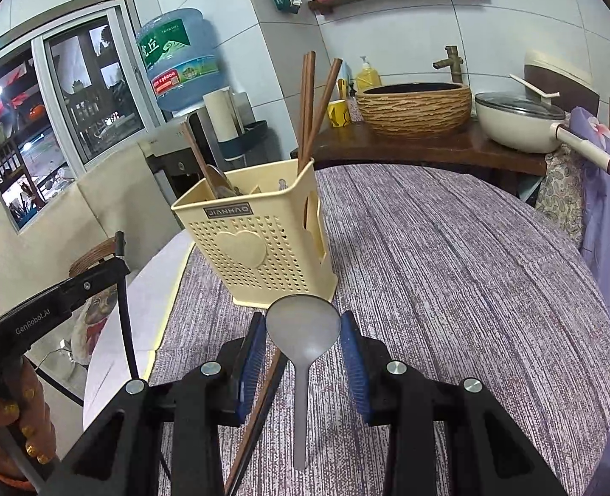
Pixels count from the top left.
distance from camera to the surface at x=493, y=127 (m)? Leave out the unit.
0.478
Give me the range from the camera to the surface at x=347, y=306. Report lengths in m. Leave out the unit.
0.285
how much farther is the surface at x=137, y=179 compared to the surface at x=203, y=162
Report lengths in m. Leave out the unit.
0.581
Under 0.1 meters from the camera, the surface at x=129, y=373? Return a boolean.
false
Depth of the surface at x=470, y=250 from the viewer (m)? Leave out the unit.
0.292
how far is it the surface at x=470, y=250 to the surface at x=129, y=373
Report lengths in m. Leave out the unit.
0.487
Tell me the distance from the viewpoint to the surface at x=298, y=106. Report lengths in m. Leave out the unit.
0.846
